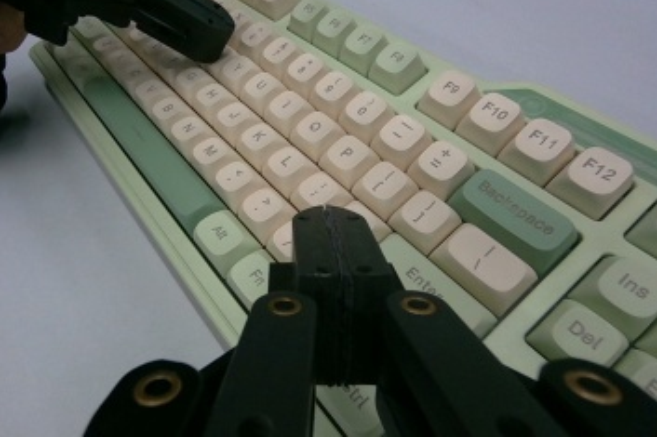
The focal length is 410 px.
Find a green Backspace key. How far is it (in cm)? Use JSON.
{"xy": [514, 214], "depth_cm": 12.6}
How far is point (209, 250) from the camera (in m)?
0.145
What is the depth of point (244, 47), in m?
0.200
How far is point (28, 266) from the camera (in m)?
0.189
